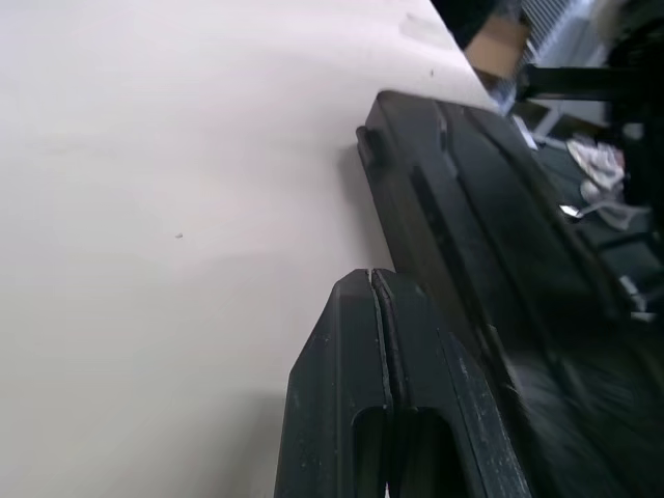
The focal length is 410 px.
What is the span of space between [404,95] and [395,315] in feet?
0.506

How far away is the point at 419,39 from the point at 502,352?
30.3 centimetres

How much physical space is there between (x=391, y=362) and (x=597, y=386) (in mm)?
85

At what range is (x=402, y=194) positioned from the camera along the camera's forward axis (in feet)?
0.526

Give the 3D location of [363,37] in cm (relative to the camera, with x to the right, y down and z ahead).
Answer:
(2.3, -15.8, 30.0)

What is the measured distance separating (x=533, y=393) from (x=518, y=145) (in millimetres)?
134

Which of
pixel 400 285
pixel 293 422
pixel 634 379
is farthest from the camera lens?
pixel 634 379

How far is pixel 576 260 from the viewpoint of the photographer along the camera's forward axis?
149 mm

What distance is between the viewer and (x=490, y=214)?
0.154 meters

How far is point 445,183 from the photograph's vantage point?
0.159m

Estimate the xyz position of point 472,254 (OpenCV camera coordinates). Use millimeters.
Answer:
(47, 1, 136)

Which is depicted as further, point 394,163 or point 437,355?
point 394,163

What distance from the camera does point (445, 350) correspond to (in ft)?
0.216

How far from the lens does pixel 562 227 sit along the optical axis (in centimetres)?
16.1

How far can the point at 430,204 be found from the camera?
0.150m

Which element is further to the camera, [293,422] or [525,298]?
[525,298]

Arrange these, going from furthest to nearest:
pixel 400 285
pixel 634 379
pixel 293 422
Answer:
pixel 634 379
pixel 400 285
pixel 293 422

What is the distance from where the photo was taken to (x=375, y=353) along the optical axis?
0.212 feet

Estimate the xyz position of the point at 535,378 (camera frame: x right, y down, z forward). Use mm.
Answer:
(55, 34, 109)

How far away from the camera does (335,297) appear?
76 millimetres

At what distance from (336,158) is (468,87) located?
0.171m

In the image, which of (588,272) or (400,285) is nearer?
(400,285)
